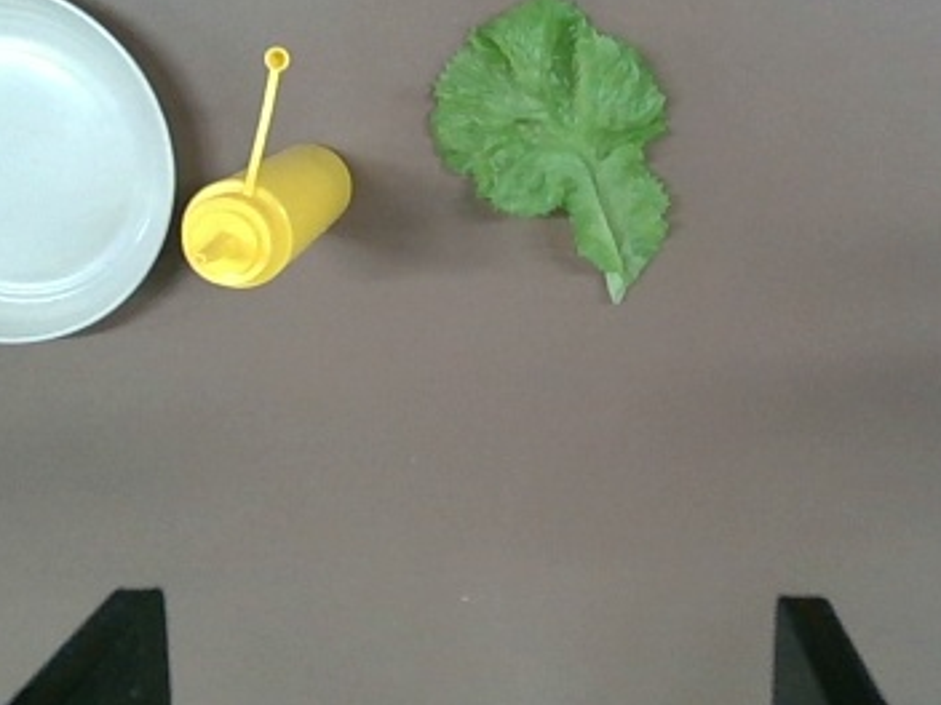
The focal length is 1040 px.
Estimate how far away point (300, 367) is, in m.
0.603
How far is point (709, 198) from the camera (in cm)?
58.3
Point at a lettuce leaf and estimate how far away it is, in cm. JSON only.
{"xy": [552, 108], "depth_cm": 55.7}
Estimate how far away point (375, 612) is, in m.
0.639
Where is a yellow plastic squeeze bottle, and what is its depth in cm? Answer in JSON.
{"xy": [255, 220], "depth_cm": 42.9}
